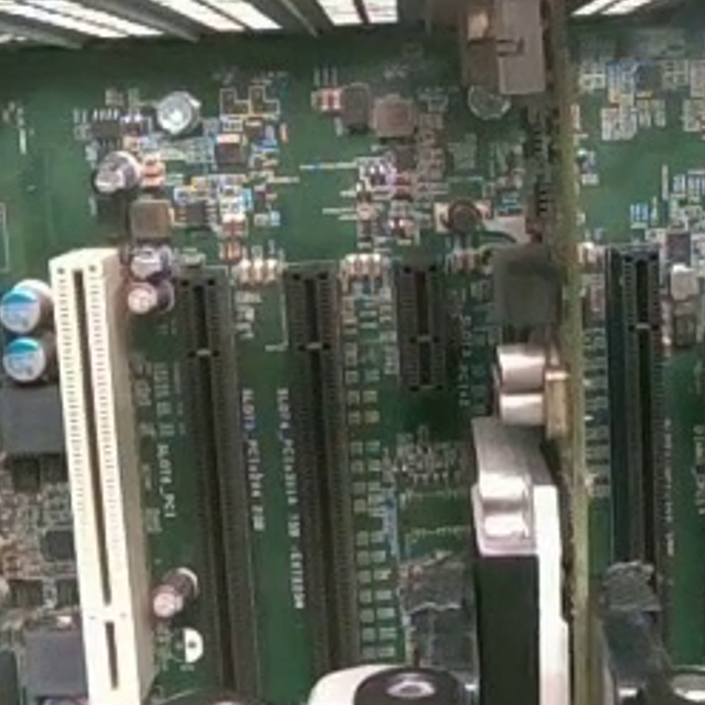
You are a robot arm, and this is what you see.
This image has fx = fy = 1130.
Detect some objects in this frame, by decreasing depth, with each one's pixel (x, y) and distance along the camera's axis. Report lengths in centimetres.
- black expansion slot: [318, 429]; 21.8 cm
- black expansion slot: [204, 295]; 21.0 cm

